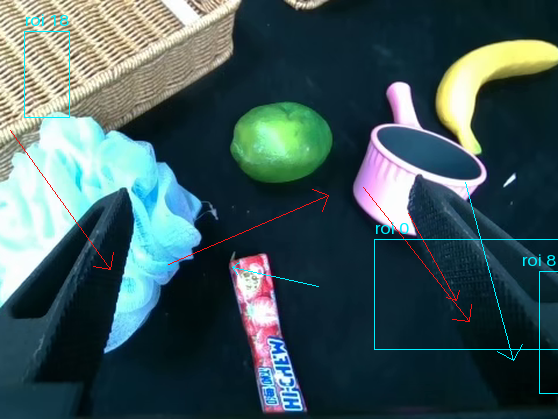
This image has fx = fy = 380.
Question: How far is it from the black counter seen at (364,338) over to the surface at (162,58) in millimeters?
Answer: About 270 mm

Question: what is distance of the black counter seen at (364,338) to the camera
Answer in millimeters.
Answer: About 299 mm

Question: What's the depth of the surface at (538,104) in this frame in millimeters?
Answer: About 427 mm

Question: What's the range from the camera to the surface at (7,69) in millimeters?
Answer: About 301 mm

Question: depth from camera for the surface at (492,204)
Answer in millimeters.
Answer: About 370 mm

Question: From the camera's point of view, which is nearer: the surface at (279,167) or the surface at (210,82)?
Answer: The surface at (279,167)

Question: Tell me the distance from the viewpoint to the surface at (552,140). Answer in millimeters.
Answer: About 413 mm

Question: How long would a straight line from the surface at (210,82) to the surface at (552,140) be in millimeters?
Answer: About 354 mm

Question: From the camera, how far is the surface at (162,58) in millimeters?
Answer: About 288 mm

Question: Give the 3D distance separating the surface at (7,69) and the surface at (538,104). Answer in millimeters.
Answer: About 527 mm

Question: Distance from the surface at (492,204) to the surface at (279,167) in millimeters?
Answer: About 216 mm

